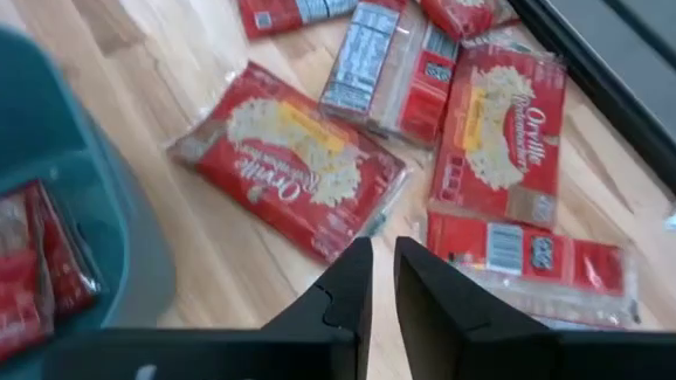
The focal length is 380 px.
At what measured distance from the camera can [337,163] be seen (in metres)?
0.302

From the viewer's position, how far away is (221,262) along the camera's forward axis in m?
0.284

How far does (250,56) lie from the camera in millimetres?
341

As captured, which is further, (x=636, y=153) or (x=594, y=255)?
(x=636, y=153)

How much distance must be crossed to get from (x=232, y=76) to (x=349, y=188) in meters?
0.146

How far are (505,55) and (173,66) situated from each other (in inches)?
11.73

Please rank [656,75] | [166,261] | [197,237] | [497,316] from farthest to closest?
[656,75] > [197,237] > [166,261] > [497,316]

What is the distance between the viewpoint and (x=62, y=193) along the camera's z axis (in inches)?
11.10

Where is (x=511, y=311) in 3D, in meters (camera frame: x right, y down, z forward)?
(0.030, 0.021, 0.064)

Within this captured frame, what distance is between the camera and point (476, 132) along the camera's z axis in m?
0.321

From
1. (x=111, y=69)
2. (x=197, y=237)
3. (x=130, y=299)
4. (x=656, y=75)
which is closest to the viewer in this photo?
(x=130, y=299)

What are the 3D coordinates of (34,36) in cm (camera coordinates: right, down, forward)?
(-26.0, -13.2, 33.2)

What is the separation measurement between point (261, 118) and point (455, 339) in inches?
10.64

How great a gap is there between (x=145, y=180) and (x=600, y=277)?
35.7 cm

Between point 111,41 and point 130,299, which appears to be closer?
point 130,299

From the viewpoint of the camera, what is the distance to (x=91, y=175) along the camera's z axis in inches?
11.37

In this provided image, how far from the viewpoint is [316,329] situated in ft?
0.194

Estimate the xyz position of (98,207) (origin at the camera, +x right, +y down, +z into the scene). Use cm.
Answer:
(-17.5, 1.3, 28.3)

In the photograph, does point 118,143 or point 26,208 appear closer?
point 26,208

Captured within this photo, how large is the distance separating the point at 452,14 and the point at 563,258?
22.3 cm

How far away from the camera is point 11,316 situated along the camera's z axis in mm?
236

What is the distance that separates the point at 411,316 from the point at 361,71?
0.856ft

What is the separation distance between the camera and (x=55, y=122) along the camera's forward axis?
10.47 inches
